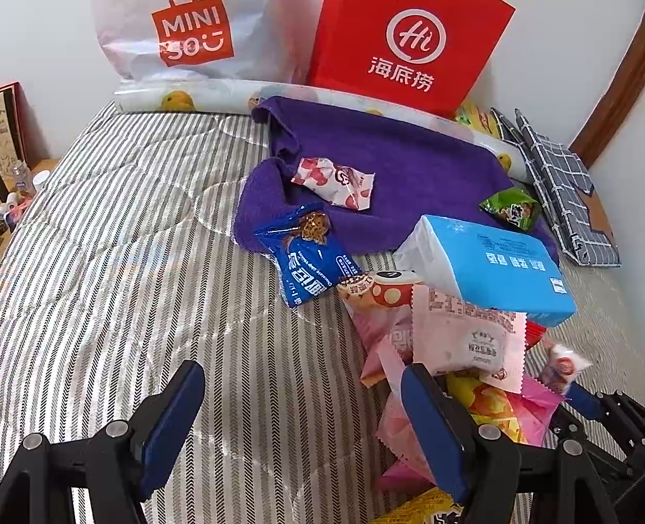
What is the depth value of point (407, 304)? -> Approximately 17.2 cm.
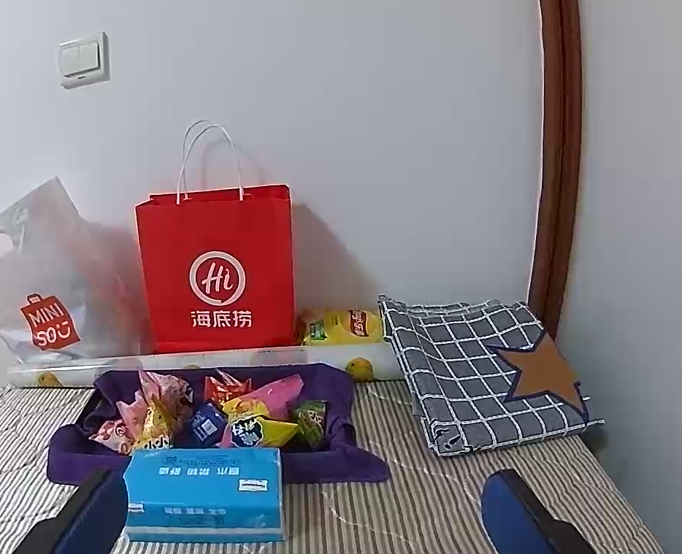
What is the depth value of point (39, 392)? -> Approximately 59.0 cm.
